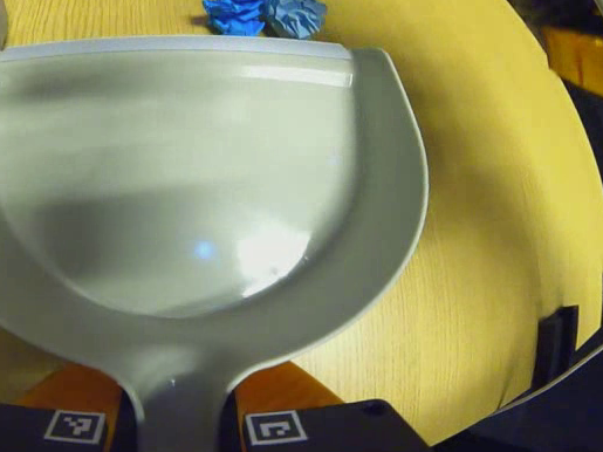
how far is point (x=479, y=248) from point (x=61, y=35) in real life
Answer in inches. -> About 11.5 in.
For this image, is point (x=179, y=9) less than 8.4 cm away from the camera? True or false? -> False.
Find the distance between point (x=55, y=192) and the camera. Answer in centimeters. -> About 12.6 cm.
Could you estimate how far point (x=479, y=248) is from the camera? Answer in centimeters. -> About 22.3 cm.
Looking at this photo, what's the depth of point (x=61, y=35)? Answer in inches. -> About 6.2 in.
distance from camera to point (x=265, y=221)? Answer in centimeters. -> About 15.1 cm.
